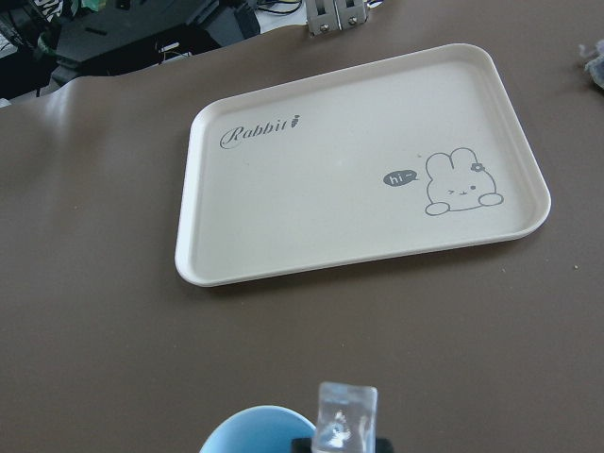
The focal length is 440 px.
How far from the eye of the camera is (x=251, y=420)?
230 millimetres

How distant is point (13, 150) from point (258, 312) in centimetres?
42.1

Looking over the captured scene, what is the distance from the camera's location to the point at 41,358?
0.381 m

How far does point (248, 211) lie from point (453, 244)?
18.2cm

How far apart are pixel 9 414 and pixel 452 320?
1.192 feet

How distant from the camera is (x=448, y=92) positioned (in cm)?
41.4

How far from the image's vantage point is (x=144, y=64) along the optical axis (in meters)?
0.604

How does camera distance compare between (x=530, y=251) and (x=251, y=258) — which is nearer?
(x=530, y=251)

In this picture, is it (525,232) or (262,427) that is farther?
(525,232)

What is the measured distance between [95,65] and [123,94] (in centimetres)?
8.3

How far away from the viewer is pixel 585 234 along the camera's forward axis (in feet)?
1.034

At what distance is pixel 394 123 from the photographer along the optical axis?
413 mm

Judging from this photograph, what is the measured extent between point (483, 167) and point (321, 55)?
9.13 inches

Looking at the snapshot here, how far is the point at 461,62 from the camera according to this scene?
1.405 feet

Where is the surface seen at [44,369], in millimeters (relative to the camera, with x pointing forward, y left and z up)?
(373, 222, -124)

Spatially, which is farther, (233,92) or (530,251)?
(233,92)

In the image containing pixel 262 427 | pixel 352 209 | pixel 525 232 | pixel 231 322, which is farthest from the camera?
pixel 352 209

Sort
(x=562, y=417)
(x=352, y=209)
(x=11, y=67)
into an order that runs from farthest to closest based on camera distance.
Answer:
(x=11, y=67) > (x=352, y=209) > (x=562, y=417)

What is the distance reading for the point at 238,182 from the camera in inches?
16.73

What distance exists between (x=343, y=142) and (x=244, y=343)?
8.05 inches

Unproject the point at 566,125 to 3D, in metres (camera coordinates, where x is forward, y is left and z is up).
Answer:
(0.365, -0.221, 0.084)

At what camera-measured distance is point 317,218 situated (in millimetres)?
380

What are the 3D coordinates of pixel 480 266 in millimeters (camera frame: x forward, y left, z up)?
(322, -131, -31)
